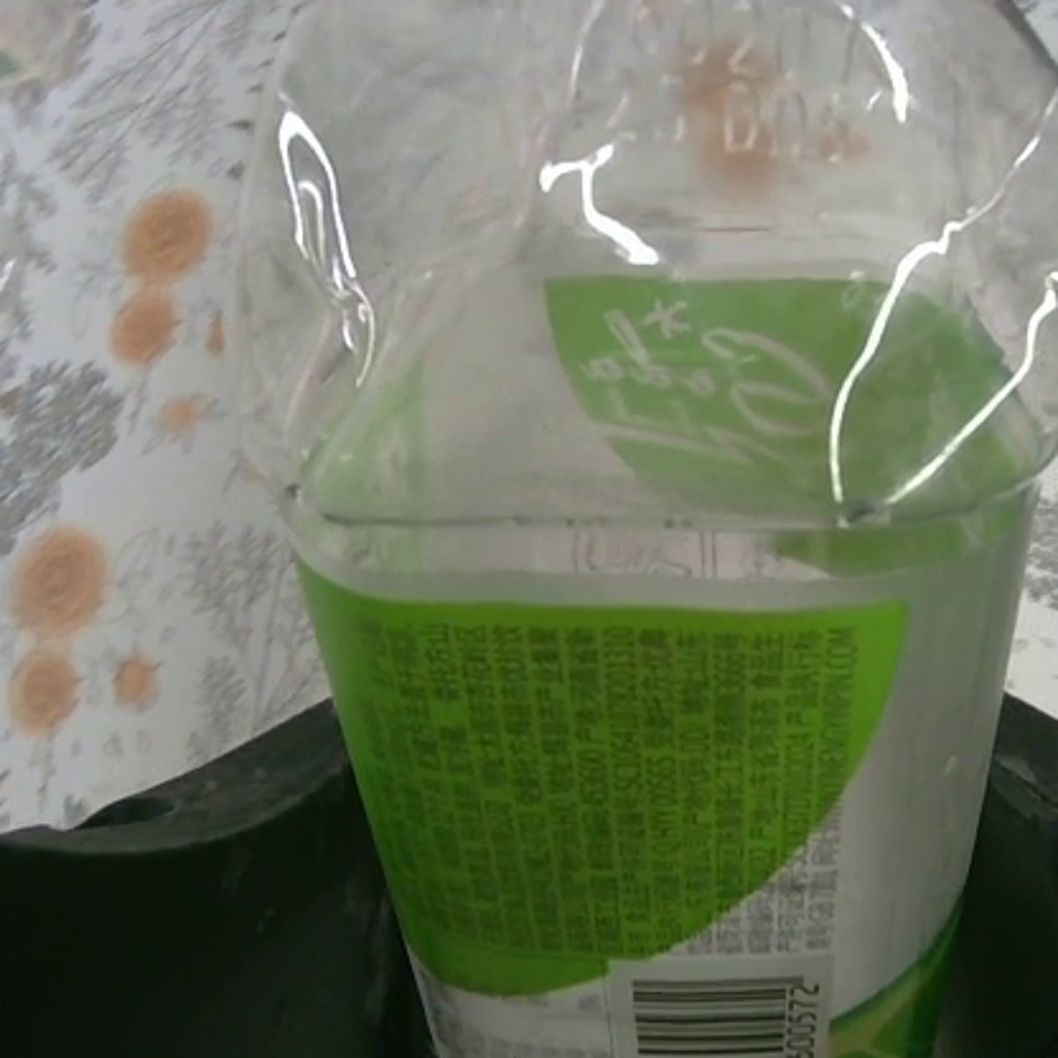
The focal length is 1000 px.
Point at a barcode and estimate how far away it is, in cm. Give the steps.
Location: (718, 1041)
Opposite edges: (634, 1041), (822, 1041)
Span in the image = 822 - 634 = 188 px
Real span ≈ 1.5 cm
Distance = focal length × real span / span in the image = 1000 × 1.5 / 188 = 8.0 cm
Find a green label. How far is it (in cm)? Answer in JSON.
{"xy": [588, 776], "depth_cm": 6.6}
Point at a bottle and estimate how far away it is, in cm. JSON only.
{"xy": [667, 865], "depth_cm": 7.0}
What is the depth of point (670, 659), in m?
0.061
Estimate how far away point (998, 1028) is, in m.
0.079
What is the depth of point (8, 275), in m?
0.419
